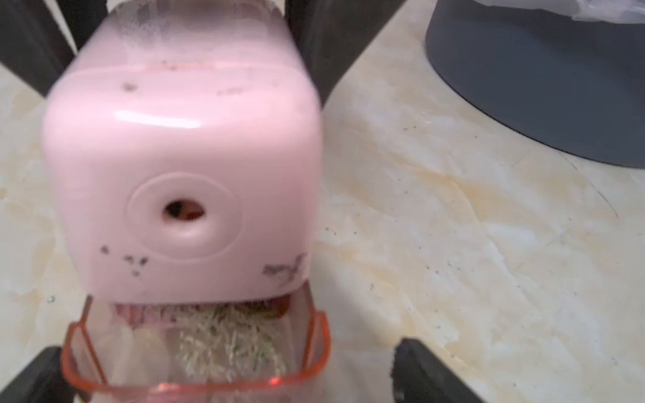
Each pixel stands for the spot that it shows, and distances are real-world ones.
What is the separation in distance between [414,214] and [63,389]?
17.8 centimetres

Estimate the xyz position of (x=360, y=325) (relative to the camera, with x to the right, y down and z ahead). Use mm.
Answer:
(13, 45, 179)

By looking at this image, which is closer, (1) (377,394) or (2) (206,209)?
(2) (206,209)

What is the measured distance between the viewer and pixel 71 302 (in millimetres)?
145

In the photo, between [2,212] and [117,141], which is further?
[2,212]

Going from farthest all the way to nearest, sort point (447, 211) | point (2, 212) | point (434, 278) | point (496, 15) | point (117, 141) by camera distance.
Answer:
point (496, 15), point (447, 211), point (434, 278), point (2, 212), point (117, 141)

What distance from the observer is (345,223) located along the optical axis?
0.21 metres

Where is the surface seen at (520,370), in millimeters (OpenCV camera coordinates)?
(72, 59, 188)

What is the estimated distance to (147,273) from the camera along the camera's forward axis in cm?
7.9

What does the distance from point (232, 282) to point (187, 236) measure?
0.01 metres

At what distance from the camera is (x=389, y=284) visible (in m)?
0.20

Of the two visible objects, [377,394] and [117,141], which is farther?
[377,394]

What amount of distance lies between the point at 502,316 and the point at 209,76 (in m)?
0.17

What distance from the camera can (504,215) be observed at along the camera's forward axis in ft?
0.81

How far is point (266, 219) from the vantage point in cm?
7.7

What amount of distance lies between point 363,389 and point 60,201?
129 mm

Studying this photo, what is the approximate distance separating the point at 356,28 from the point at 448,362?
0.14 metres

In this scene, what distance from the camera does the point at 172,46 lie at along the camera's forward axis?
0.07 meters

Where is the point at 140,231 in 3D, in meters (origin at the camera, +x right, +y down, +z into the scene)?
(-0.034, 0.005, 0.072)

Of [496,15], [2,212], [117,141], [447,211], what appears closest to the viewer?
[117,141]

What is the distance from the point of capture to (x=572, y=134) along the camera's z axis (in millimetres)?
289

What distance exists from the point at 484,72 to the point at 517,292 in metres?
0.15

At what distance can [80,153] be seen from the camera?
0.06m
